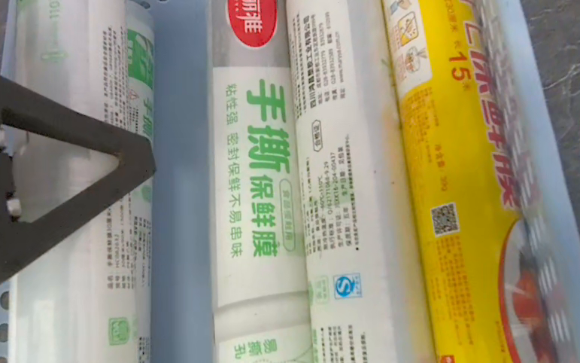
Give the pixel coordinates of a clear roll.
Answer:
(74, 43)

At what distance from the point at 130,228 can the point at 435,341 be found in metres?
0.13

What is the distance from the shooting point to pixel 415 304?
7.89 inches

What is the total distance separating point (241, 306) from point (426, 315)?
0.07 m

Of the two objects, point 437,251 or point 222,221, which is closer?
point 437,251

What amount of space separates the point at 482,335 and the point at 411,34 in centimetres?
11.9

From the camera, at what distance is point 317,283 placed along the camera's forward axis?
208 mm

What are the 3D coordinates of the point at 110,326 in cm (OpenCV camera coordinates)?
(-7.2, 5.4, 19.6)

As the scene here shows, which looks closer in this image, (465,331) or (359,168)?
(465,331)

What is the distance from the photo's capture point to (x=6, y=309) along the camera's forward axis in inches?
9.63

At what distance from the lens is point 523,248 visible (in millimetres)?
194

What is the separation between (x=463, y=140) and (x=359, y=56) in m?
0.06

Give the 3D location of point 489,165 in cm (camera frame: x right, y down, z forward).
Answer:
(7.5, -0.6, 20.1)

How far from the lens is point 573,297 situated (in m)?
0.14

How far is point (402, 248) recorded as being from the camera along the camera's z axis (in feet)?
0.68

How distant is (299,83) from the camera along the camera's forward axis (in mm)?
238

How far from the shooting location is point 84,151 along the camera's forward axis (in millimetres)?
181

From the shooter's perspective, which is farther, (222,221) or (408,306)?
(222,221)
